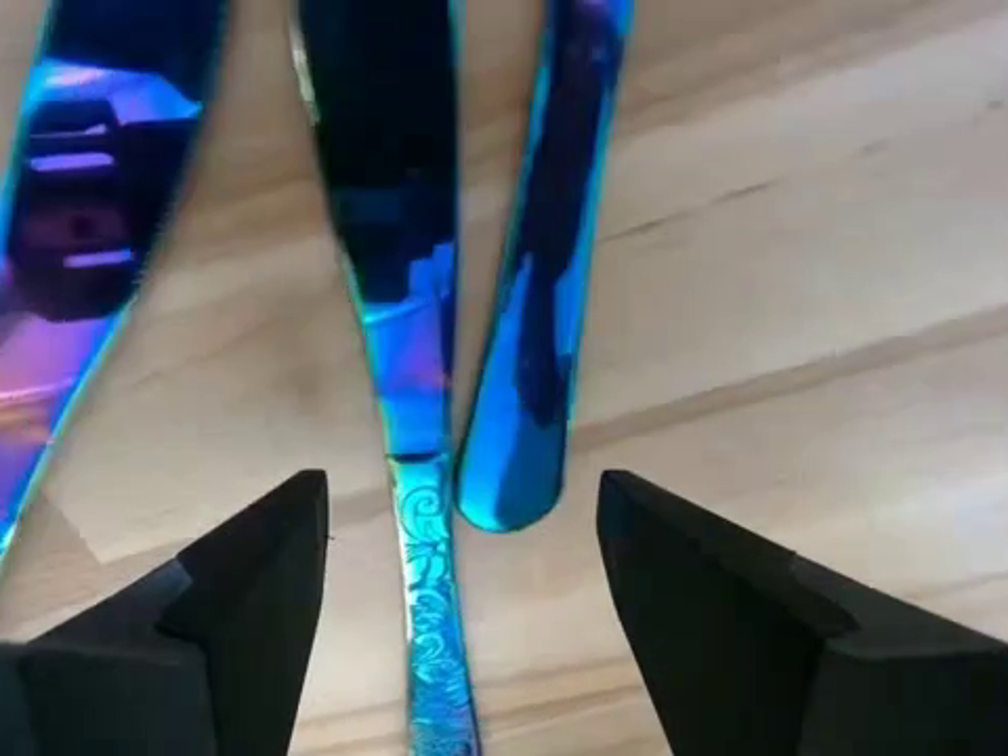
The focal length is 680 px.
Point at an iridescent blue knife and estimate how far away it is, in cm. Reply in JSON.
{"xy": [513, 452], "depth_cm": 12.2}
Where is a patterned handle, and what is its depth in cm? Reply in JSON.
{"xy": [444, 723], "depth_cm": 16.5}
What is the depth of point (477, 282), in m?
0.106
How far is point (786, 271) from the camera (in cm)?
11.1
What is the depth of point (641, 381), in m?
0.119
